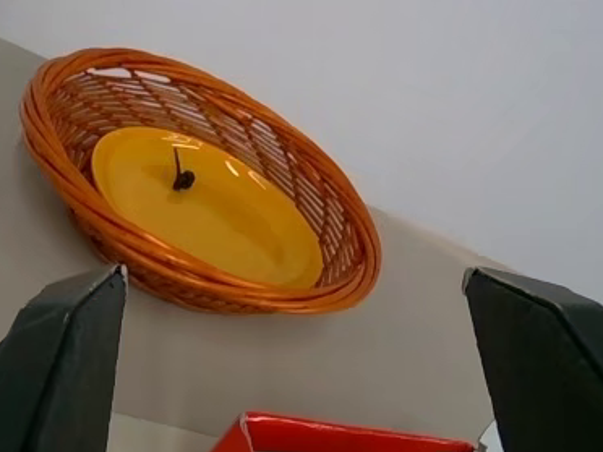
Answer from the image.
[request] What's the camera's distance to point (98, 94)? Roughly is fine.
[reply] approx. 46 cm
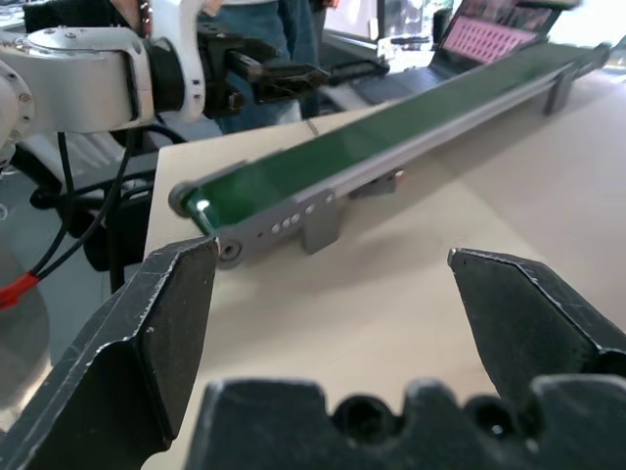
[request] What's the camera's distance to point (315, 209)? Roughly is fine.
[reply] approx. 36 cm
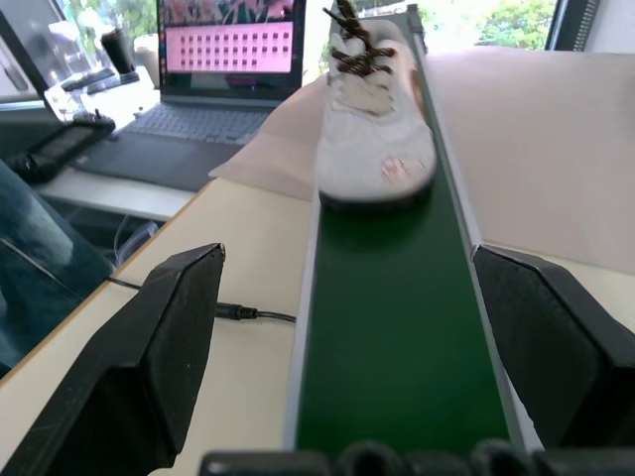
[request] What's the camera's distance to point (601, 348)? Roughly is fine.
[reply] approx. 6 cm
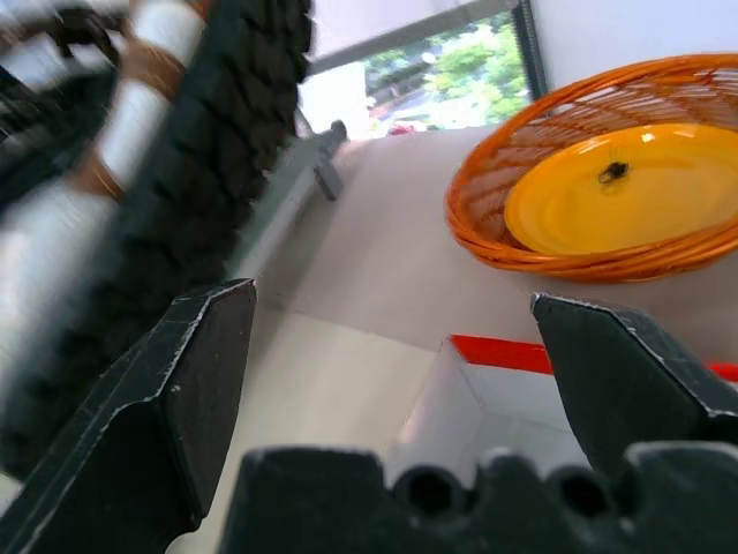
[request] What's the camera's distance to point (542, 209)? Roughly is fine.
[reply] approx. 42 cm
